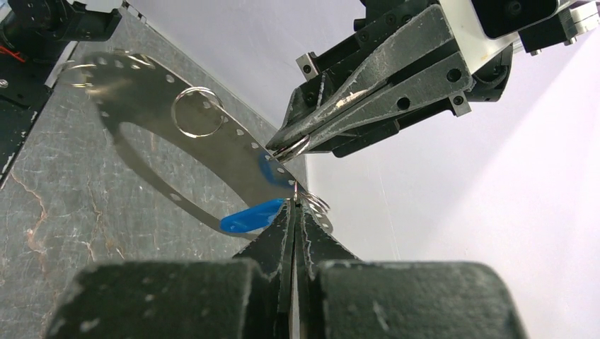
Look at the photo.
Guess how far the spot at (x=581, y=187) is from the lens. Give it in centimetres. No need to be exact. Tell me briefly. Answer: The z-distance from the camera to the spot at (x=581, y=187) is 64 centimetres.
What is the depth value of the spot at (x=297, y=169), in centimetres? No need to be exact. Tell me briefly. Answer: Seen from the camera, the spot at (x=297, y=169) lies at a depth of 101 centimetres.
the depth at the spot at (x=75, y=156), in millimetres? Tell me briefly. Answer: The spot at (x=75, y=156) sits 440 millimetres from the camera.
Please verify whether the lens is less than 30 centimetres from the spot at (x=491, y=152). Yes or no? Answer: No.
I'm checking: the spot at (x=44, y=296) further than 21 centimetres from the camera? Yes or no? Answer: Yes.
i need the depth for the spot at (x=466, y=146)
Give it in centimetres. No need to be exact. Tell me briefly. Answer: In this image, the depth of the spot at (x=466, y=146) is roughly 81 centimetres.
